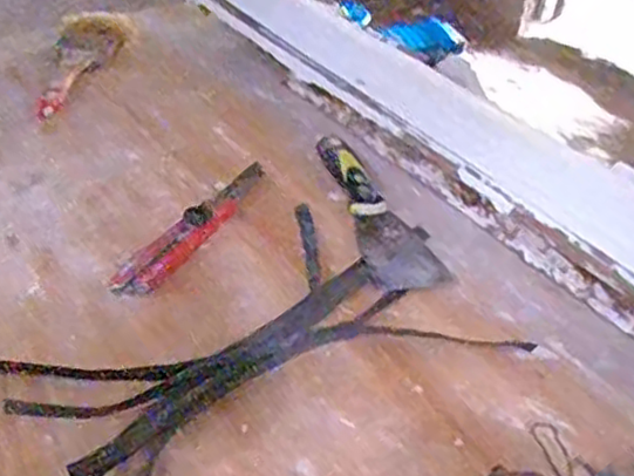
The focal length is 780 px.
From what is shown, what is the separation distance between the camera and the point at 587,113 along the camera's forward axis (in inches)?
99.08

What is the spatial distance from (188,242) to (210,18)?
1.286 ft

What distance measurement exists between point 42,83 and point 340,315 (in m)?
0.398

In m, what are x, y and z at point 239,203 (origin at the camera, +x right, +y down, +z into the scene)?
(-0.063, -0.028, 0.621)

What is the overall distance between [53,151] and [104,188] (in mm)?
65

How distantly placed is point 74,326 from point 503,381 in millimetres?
283

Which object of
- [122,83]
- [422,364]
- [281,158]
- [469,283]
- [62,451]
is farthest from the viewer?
[122,83]

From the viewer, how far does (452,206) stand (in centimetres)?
66.2

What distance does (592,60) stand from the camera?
9.047 feet

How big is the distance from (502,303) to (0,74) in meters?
0.533

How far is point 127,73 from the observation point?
788mm

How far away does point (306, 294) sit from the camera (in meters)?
0.566

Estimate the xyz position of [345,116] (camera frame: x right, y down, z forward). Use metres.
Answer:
(0.024, -0.113, 0.736)

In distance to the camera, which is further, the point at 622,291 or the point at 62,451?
the point at 622,291

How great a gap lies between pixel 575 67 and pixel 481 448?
2.532 m

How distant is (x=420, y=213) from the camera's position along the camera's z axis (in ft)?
2.144

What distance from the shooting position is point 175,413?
459 mm

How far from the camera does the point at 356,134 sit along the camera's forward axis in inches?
28.66

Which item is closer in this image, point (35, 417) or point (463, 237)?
point (35, 417)

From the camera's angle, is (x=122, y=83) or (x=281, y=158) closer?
(x=281, y=158)

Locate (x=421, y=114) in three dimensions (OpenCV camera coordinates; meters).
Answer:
(0.089, -0.108, 0.702)

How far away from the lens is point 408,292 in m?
0.578

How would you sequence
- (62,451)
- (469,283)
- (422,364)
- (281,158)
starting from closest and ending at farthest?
(62,451) → (422,364) → (469,283) → (281,158)
